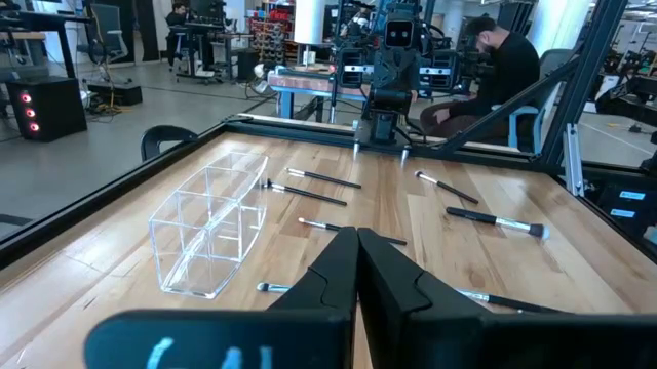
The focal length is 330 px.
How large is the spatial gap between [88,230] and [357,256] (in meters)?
0.42

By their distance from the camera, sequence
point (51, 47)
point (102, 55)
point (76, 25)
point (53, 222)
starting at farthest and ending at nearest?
point (102, 55)
point (76, 25)
point (51, 47)
point (53, 222)

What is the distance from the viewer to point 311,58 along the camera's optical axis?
2.10 meters

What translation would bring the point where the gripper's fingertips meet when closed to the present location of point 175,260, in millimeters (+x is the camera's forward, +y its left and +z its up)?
(244, 177, -59)

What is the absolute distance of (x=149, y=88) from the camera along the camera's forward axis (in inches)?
179.37

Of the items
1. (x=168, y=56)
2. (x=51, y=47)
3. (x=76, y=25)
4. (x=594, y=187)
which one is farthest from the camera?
(x=168, y=56)

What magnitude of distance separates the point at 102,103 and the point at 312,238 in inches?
163.40

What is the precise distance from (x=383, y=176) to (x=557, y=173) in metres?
0.40

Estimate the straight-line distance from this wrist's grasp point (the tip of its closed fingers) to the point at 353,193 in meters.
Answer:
0.43

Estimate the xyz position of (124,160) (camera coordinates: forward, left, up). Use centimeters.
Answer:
(256.4, 160.1, 21.2)

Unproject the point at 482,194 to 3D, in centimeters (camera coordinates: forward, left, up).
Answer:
(58.4, -26.8, -1.2)

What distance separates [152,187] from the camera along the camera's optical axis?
49.7 centimetres

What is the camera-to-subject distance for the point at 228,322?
0.112 ft

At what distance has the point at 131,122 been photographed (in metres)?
3.39

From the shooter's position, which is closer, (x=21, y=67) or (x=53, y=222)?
(x=53, y=222)

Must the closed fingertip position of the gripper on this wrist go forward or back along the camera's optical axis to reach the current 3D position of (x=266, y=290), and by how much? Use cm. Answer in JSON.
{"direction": "forward", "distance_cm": 21.6}

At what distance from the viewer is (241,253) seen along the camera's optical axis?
0.37 metres

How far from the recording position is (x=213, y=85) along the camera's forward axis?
5.06 m

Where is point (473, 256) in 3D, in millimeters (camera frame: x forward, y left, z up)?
(408, -176, -85)

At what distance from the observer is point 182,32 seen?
4.74 metres

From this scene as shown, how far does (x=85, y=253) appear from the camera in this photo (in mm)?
349

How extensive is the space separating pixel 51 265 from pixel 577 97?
860 millimetres

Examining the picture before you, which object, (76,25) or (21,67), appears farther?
(76,25)

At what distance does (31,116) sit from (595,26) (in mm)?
3547

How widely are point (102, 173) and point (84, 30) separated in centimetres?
240.6

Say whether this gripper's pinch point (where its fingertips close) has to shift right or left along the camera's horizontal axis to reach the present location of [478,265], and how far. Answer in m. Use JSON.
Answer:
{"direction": "right", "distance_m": 0.165}

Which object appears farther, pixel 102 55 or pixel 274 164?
pixel 102 55
